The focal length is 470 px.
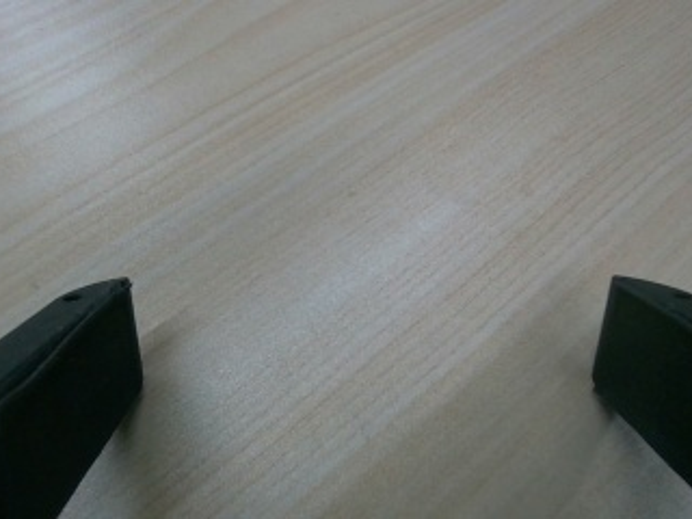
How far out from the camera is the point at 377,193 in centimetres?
14.4

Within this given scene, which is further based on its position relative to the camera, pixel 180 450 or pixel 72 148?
pixel 72 148

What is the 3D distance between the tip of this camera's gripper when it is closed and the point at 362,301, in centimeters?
1.6

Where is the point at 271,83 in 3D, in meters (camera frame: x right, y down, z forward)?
(-0.026, -0.061, 0.160)

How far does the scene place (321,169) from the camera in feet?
0.479

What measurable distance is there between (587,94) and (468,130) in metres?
0.048

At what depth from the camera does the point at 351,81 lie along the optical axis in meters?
0.163

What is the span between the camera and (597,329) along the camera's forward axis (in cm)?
13.0

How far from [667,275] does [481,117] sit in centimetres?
7.4

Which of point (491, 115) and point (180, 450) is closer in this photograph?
point (180, 450)

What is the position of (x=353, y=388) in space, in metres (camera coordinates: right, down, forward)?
(0.002, 0.033, 0.119)

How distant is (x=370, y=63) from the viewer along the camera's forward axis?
0.167 metres

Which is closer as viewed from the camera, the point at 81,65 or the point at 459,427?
the point at 459,427

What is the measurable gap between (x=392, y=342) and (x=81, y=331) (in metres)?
0.076

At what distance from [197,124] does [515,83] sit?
11.0 cm

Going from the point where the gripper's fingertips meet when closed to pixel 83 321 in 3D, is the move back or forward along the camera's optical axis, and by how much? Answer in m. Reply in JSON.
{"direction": "back", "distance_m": 0.041}

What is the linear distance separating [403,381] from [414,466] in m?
0.020

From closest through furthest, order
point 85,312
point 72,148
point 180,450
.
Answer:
point 85,312
point 180,450
point 72,148

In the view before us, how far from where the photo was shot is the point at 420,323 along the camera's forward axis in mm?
127

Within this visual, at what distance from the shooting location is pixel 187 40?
16.7cm

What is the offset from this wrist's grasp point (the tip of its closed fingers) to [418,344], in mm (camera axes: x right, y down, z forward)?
(14, 15, 11)

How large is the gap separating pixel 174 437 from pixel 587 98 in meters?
0.169

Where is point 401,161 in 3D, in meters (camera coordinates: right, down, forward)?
(0.017, -0.031, 0.149)

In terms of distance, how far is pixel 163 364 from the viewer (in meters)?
0.119

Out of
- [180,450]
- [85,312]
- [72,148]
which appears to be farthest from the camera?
[72,148]

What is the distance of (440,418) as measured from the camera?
0.385ft

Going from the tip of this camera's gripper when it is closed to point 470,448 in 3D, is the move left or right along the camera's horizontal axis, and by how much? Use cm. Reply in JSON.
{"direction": "right", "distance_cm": 2.5}
